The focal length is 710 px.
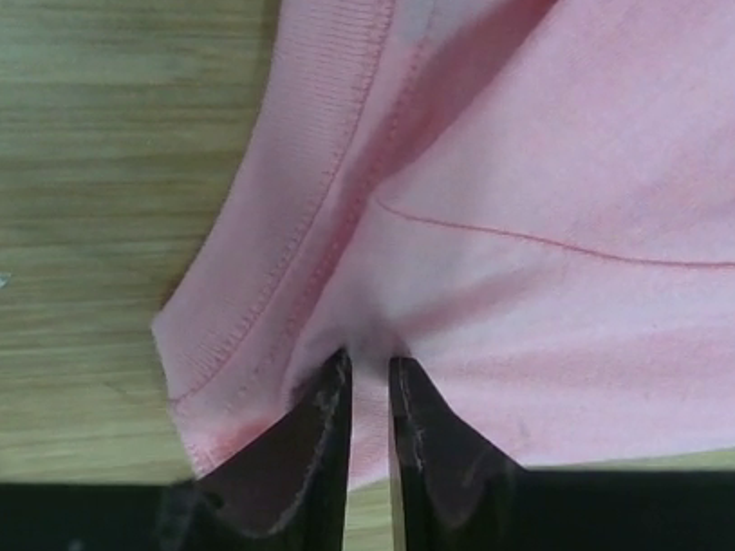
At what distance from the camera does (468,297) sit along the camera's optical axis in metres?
0.14

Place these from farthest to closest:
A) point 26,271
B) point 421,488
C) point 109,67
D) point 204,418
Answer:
point 204,418 > point 26,271 > point 109,67 > point 421,488

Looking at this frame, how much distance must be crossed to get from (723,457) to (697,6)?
0.15 m

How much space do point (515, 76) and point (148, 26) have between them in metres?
0.06

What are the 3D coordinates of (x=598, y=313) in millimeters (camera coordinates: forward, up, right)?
(149, -8, 49)

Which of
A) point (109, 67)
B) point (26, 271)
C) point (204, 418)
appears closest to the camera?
point (109, 67)

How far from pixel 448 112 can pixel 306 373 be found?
6.0cm

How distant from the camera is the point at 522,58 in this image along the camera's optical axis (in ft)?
0.36

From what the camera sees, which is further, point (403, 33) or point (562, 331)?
point (562, 331)

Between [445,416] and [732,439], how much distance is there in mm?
132

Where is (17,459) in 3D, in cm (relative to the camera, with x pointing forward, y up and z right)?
(15.7, -4.0, -7.7)

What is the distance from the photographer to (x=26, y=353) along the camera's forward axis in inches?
5.39

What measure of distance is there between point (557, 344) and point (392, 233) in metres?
0.05

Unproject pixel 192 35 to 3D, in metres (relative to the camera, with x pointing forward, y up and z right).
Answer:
(0.102, 0.034, -0.025)

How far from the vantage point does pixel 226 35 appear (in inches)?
4.06

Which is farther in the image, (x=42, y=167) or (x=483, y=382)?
(x=483, y=382)

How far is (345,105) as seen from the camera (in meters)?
0.11

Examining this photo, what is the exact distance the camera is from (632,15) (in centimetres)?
10.9

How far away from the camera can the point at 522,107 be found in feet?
0.38

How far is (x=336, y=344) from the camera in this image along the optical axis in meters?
0.14

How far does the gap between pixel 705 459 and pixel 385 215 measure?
0.14m

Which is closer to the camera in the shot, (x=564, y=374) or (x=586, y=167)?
(x=586, y=167)

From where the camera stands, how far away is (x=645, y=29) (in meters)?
0.11
